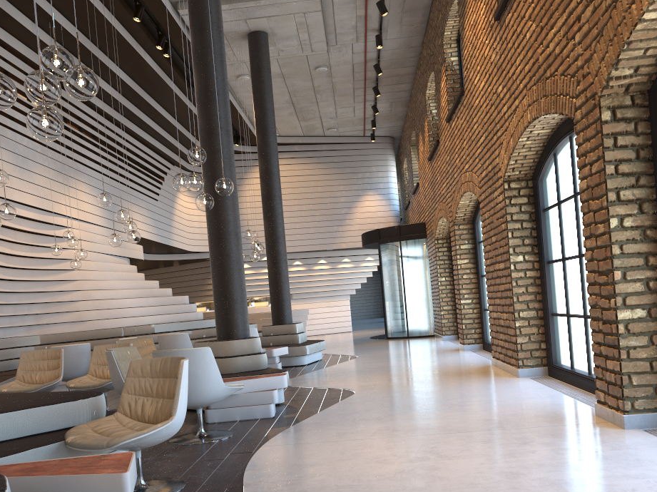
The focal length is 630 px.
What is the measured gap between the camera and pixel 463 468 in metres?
3.50

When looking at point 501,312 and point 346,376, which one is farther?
point 346,376

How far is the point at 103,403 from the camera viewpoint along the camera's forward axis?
4.04m

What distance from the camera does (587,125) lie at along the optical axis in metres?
4.57

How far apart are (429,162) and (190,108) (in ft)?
18.5

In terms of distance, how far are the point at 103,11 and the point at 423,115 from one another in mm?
6960

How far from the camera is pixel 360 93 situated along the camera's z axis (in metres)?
16.0

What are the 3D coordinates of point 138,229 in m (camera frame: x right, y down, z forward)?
(-4.26, -0.35, 14.18)

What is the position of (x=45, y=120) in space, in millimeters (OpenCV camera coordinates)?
(-1337, -587, 3027)

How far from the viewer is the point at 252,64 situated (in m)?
11.7

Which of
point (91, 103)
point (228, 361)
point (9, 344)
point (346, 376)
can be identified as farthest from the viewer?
point (91, 103)

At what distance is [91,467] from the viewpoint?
2.74 meters

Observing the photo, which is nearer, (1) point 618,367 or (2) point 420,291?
(1) point 618,367

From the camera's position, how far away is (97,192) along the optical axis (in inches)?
478

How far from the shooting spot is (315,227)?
775 inches

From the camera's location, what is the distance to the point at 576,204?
5.94 meters

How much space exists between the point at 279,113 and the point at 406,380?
36.2 feet

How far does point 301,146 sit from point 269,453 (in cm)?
1604

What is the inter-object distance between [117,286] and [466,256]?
646cm

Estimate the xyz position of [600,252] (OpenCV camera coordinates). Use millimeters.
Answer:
(1896, 51, 4436)

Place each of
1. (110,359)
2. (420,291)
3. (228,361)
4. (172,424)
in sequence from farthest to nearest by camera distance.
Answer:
1. (420,291)
2. (228,361)
3. (110,359)
4. (172,424)

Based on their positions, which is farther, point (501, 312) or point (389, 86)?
point (389, 86)

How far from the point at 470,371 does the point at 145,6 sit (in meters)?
7.75
